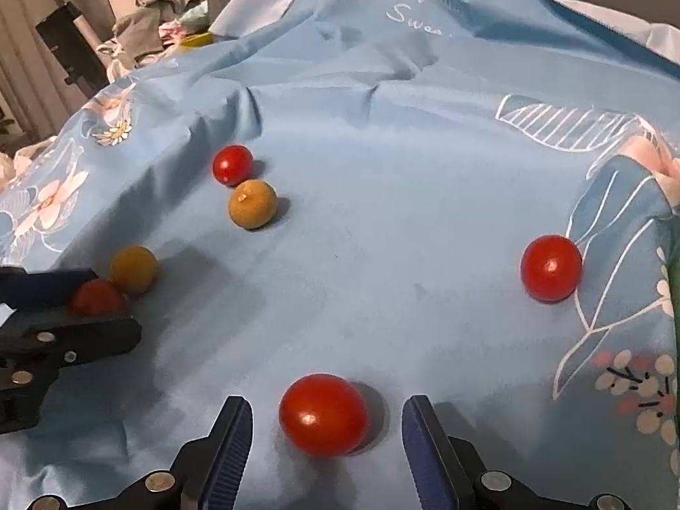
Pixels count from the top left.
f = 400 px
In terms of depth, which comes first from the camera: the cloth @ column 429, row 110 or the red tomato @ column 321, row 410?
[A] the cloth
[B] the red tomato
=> [B] the red tomato
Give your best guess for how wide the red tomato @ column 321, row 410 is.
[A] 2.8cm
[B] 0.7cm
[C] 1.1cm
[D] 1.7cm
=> [A] 2.8cm
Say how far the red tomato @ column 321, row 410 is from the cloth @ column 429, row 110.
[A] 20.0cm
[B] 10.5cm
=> [A] 20.0cm
